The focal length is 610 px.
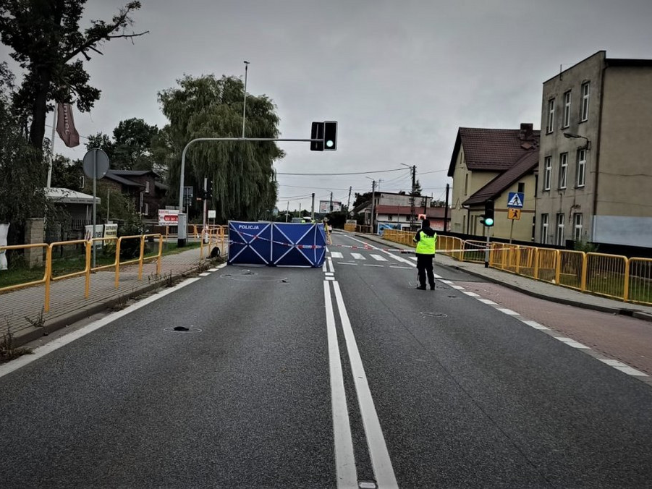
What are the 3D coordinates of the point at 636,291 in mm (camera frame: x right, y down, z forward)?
(7318, 1119, 14021)

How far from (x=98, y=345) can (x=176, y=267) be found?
10.7 m

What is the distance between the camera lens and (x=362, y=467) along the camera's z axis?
3.80 meters

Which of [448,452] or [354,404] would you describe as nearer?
[448,452]

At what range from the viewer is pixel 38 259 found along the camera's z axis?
15.9 m

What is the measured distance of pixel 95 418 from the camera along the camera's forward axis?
183 inches

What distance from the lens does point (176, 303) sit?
1123cm

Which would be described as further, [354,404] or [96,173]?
[96,173]

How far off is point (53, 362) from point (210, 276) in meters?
10.3

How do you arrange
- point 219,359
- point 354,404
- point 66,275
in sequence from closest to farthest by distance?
1. point 354,404
2. point 219,359
3. point 66,275

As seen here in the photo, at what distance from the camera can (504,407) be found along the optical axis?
16.9 feet

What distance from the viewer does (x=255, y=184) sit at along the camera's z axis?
4364 cm

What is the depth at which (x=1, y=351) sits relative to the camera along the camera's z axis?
649cm

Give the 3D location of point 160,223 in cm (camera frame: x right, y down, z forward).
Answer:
(-963, -124, 3572)

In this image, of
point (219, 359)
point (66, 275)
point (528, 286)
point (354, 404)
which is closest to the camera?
point (354, 404)

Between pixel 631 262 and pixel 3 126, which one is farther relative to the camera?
pixel 3 126

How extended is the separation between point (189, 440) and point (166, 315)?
5774mm

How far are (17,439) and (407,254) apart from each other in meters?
32.5

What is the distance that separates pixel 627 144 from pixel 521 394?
988 inches

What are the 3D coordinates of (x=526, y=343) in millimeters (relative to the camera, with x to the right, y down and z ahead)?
(2810, 1385, 8396)

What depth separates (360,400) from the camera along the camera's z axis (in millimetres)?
5266

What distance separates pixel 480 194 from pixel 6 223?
113 ft

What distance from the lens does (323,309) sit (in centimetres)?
1110
